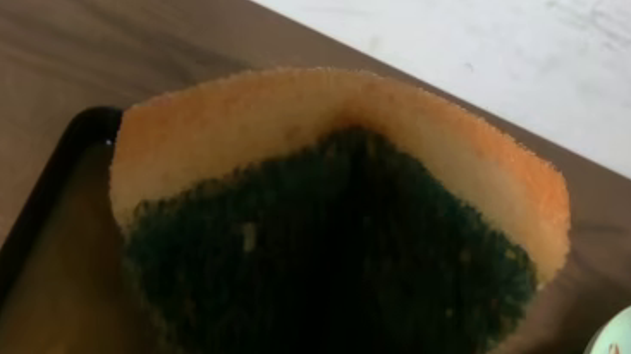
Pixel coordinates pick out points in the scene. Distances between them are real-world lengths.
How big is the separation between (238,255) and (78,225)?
35.1 centimetres

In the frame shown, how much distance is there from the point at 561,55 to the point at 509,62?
0.144 ft

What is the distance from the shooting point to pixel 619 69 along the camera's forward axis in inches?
18.98

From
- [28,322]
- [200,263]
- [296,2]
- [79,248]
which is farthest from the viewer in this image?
[296,2]

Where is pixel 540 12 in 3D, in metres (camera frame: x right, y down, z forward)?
(0.185, -0.135, 0.452)

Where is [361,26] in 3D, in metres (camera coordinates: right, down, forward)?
(0.043, -0.140, 0.514)

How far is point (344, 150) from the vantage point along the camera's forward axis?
0.066m

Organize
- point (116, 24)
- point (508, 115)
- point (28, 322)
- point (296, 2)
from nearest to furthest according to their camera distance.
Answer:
point (28, 322) → point (116, 24) → point (296, 2) → point (508, 115)

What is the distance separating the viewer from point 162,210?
0.065m

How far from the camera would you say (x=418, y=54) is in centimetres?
52.3

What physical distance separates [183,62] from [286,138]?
1.397ft

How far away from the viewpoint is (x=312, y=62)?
51.6 centimetres

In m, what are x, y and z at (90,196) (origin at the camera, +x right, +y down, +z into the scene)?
(-0.158, 0.014, 0.390)

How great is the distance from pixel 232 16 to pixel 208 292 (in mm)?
477

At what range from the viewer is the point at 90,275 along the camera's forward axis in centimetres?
36.9

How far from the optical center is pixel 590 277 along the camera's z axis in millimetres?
526

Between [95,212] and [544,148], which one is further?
[544,148]

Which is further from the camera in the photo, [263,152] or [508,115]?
[508,115]

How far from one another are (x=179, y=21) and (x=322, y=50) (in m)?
0.134

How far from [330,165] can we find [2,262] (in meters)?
0.351

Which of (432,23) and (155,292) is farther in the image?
(432,23)

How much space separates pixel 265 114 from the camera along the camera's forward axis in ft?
0.225

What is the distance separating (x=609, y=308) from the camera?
517mm
